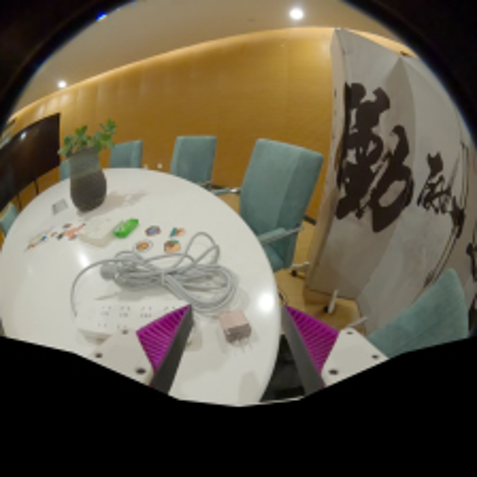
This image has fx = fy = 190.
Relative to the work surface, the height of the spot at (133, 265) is five centimetres.
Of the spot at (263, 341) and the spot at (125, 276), the spot at (263, 341) is lower.
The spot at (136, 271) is four centimetres above the work surface.
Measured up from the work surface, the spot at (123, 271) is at five centimetres.
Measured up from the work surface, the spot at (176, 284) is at three centimetres.
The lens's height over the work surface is twenty-eight centimetres.
